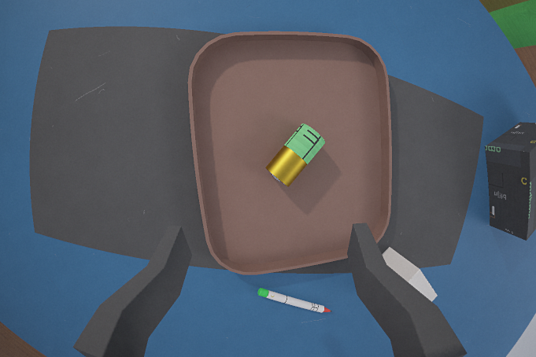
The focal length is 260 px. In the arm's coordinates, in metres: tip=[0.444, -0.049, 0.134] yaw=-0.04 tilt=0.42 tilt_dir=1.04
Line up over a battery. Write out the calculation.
Battery: pixel (295, 154)
Where the gripper would land: (249, 188)
Offset right in the picture ≈ 0.037 m
Offset up in the picture ≈ 0.031 m
Picture right, in the arm's axes = (cos(yaw), sin(yaw)) = (cos(-0.04), sin(-0.04)) = (0.999, -0.040)
Picture up, in the arm's axes = (-sin(yaw), cos(yaw)) = (0.040, 0.999)
Move = offset right × picture right + offset up × picture up = 0.037 × (0.999, -0.040) + 0.031 × (0.040, 0.999) = (0.038, 0.029) m
Goal = tip + move = (0.444, -0.049) + (0.038, 0.029) = (0.482, -0.020) m
Length of the move = √(0.038² + 0.029²) = 0.048 m
Already lined up (within 0.02 m)? 0.048 ≥ 0.02, so no
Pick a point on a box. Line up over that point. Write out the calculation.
Box: pixel (523, 177)
Where the gripper would land: (249, 188)
Offset right in the picture ≈ 0.340 m
Offset up in the picture ≈ -0.001 m
Picture right, in the arm's axes = (cos(yaw), sin(yaw)) = (cos(-0.04), sin(-0.04)) = (0.999, -0.040)
Picture up, in the arm's axes = (-sin(yaw), cos(yaw)) = (0.040, 0.999)
Move = offset right × picture right + offset up × picture up = 0.340 × (0.999, -0.040) + (-0.001) × (0.040, 0.999) = (0.340, -0.015) m
Goal = tip + move = (0.444, -0.049) + (0.340, -0.015) = (0.784, -0.064) m
Length of the move = √(0.340² + (-0.015)²) = 0.340 m
Already lined up (within 0.02 m)? 0.340 ≥ 0.02, so no
